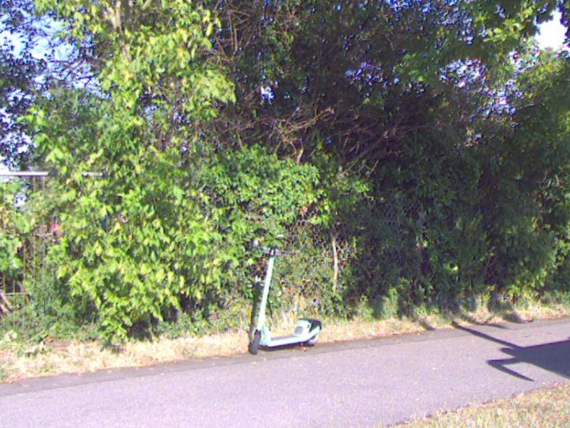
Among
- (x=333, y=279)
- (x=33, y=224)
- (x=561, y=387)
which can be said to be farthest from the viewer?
(x=333, y=279)

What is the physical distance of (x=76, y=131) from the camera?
9220 millimetres

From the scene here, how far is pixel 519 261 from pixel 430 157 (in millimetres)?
2764

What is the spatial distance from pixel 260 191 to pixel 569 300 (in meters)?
8.15

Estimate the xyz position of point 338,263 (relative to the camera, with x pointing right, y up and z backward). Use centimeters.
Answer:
(70, -65, -1180)

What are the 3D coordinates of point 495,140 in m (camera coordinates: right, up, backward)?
(3.47, 1.16, -14.81)

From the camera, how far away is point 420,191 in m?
13.7

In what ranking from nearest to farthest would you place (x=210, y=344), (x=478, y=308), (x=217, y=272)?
(x=210, y=344) < (x=217, y=272) < (x=478, y=308)

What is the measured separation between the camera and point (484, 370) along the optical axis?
904 cm

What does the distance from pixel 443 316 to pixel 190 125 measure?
495cm

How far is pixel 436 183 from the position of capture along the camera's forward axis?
1408cm

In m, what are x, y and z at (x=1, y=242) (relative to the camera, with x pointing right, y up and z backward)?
(-2.88, -0.28, -8.69)

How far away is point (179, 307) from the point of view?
30.9 ft

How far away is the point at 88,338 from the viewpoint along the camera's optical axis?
28.9 feet

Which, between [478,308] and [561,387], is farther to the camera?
[478,308]

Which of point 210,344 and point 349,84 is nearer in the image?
point 210,344

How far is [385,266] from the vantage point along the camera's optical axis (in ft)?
42.2

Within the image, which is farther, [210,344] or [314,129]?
[314,129]

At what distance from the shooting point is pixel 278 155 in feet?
37.7

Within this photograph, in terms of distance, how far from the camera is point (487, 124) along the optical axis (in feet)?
50.8

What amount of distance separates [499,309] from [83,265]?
7.99 metres

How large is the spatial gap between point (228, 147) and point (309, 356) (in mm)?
2590

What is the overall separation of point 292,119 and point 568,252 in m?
7.43
